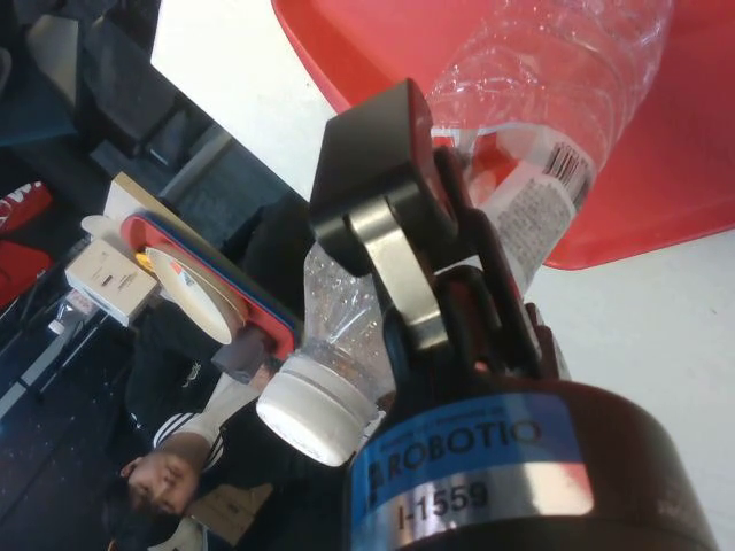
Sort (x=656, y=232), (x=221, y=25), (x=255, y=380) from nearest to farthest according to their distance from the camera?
(x=656, y=232)
(x=221, y=25)
(x=255, y=380)

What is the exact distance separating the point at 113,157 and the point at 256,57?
269.8cm

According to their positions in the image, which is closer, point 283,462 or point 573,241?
point 573,241

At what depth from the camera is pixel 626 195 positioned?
386 mm

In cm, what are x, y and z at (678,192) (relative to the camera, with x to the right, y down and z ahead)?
(15.8, -4.9, 36.1)

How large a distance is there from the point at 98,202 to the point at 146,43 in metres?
1.325

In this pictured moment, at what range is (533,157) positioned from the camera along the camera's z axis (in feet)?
0.733

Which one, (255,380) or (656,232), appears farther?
(255,380)

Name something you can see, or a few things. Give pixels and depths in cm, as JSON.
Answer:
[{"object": "bottle", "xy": [551, 69], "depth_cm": 23.4}, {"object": "person", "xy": [161, 481], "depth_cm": 174.9}, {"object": "tray", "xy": [689, 149], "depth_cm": 33.5}]

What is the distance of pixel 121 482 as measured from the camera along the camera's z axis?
178.7 centimetres

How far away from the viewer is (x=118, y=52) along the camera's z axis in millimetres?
1337

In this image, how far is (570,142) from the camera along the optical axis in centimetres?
22.9

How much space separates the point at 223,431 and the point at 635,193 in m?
1.635

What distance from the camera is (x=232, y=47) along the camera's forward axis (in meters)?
0.505

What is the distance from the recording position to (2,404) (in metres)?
3.714

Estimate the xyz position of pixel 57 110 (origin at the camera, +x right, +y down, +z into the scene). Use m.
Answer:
(-0.815, -0.465, 1.845)

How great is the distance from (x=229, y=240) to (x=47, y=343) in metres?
2.437

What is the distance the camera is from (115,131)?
281.3 centimetres
